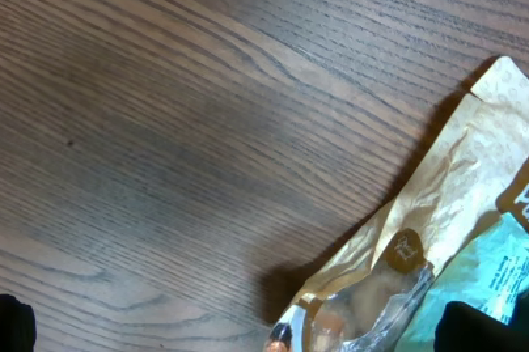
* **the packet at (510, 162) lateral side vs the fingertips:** right
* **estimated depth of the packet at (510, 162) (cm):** 22
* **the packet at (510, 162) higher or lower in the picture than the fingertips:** higher
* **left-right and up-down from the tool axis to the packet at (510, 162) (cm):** right 15, then down 2
